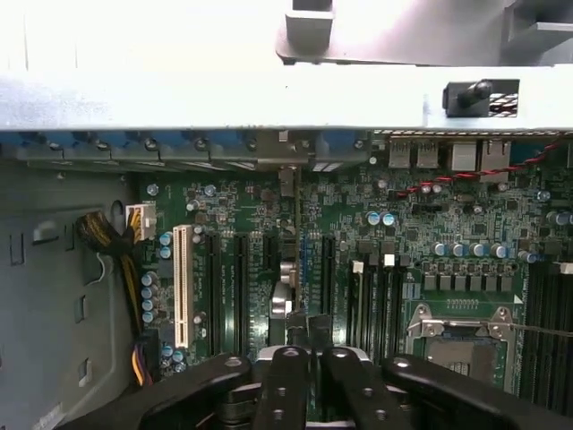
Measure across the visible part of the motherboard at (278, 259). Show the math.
True size ≈ 27.4 cm
Edges: (142, 253), (530, 271)
Size in pixels = √((530 - 142)² + (271 - 253)²) = 388 px
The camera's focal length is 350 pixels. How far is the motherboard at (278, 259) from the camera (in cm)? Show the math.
Depth = focal length × true size / size in pixels = 350 × 27.4 / 388 = 24.7 cm
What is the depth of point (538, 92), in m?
0.091
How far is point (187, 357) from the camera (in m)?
0.260
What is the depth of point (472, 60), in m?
0.246
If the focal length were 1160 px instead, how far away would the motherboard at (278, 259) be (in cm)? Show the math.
Depth = focal length × true size / size in pixels = 1160 × 27.4 / 388 = 81.9 cm
